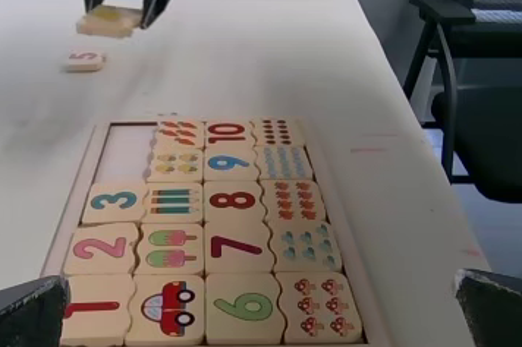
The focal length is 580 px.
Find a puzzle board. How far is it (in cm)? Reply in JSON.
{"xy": [204, 251], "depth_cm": 24.2}
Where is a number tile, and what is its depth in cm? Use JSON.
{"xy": [244, 314], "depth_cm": 21.2}
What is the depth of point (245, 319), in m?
0.210
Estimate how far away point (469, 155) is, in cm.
100.1
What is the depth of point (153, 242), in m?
0.247
